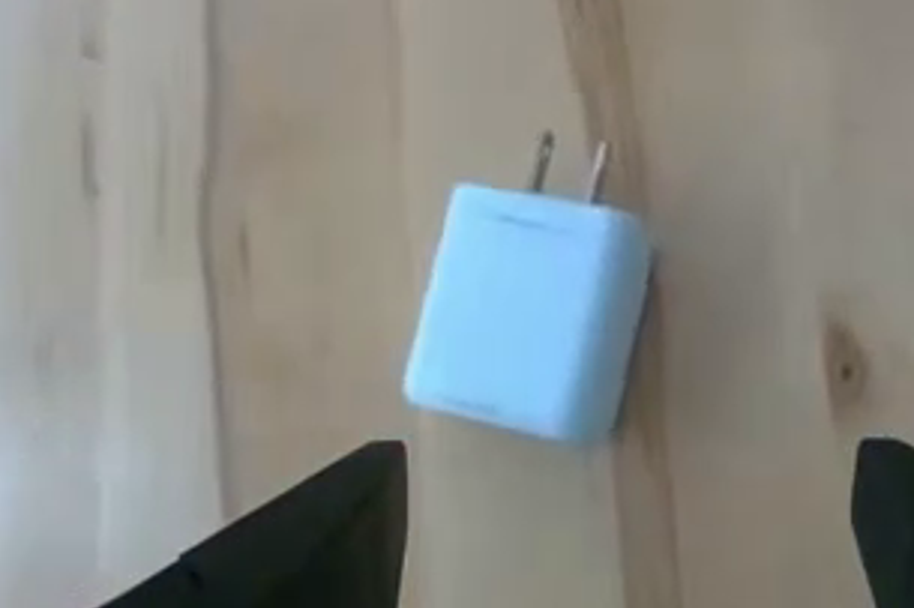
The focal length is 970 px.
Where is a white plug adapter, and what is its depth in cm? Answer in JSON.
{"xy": [531, 309], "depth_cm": 18.1}
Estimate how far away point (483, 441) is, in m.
0.21
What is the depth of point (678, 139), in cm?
20.7
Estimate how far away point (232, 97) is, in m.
0.25
